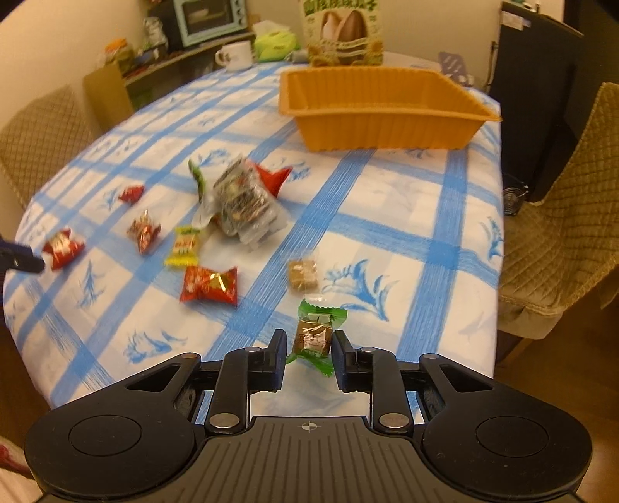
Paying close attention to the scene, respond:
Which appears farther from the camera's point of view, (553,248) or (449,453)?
(553,248)

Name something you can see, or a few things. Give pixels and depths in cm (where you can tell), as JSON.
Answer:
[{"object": "small green-wrapped candy", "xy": [315, 336], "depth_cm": 13.9}, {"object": "orange ribbed plastic basket", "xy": [386, 128], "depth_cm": 30.5}, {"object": "clear-wrapped brown cube", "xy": [303, 275]}]

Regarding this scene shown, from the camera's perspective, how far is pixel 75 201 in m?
0.350

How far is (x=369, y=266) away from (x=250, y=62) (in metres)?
0.785

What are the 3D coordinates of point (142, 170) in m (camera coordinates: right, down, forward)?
(-0.252, -0.148, 0.366)

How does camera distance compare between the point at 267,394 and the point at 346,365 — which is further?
the point at 267,394

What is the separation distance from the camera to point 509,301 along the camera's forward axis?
22.83 inches

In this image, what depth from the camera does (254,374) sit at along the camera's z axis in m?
0.087

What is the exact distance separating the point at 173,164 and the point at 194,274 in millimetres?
233

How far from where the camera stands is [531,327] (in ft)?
1.978

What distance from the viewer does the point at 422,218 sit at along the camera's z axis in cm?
25.9

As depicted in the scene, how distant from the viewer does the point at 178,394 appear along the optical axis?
0.065 metres

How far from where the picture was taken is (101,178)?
14.86 inches

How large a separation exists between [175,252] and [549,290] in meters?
0.798

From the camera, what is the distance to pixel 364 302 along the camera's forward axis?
21.0cm

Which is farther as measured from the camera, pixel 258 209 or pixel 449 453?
pixel 258 209

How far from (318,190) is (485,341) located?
213 mm

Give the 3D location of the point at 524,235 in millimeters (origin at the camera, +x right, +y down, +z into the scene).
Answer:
(617, -93, 662)
